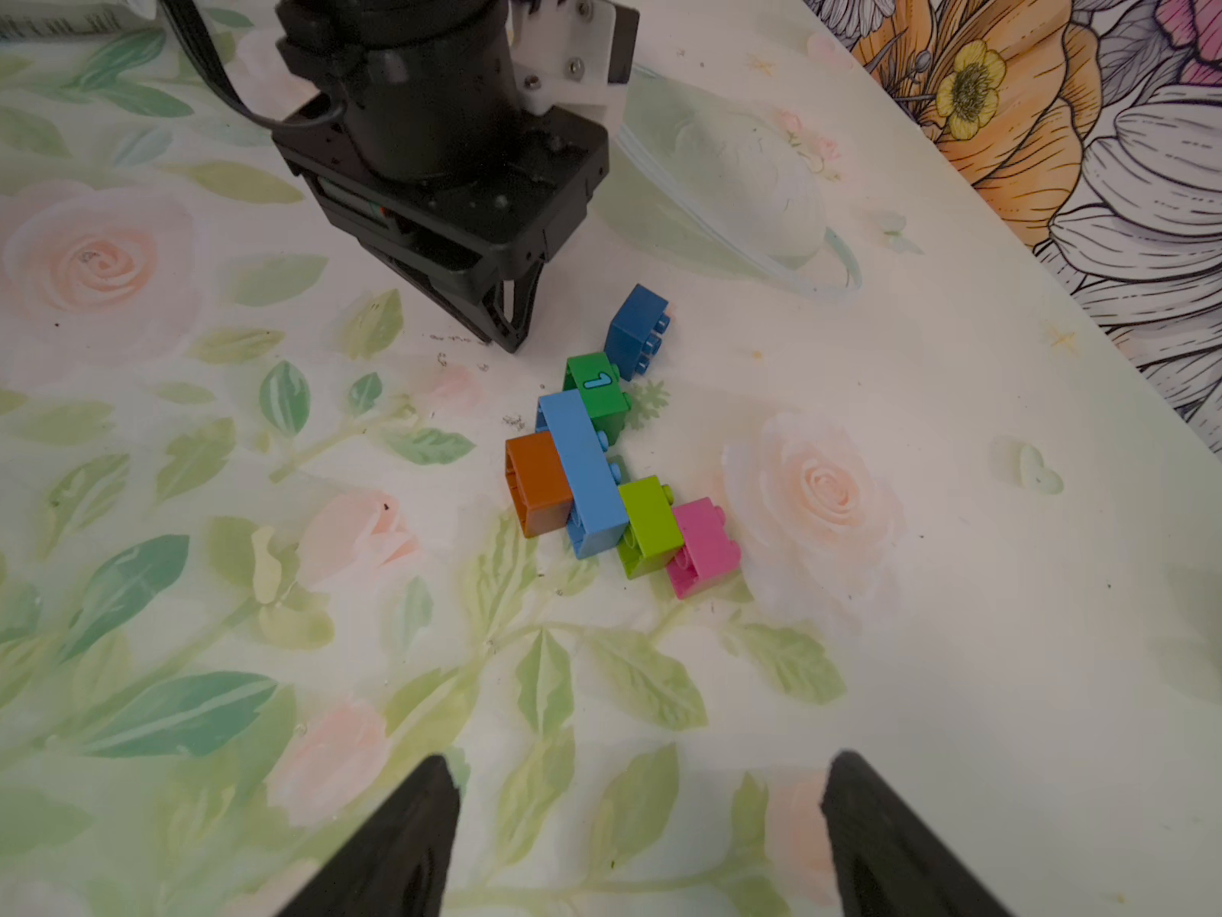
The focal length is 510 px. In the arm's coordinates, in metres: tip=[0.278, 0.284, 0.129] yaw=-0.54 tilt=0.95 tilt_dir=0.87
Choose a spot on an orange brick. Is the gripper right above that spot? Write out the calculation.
Orange brick: pixel (535, 484)
Spot straight below the gripper: (575, 764)
Offset right in the picture ≈ -0.025 m
Offset up in the picture ≈ 0.095 m
Picture right, in the arm's axes = (cos(yaw), sin(yaw)) = (cos(-0.54), sin(-0.54)) = (0.858, -0.514)
Picture up, in the arm's axes = (-sin(yaw), cos(yaw)) = (0.514, 0.858)
Move = offset right × picture right + offset up × picture up = -0.025 × (0.858, -0.514) + 0.095 × (0.514, 0.858) = (0.027, 0.094) m
New position = tip + move = (0.278, 0.284) + (0.027, 0.094) = (0.305, 0.378) m
Length of the move = √(0.027² + 0.094²) = 0.098 m
Lined up (within 0.02 m)? 0.098 ≥ 0.02, so no
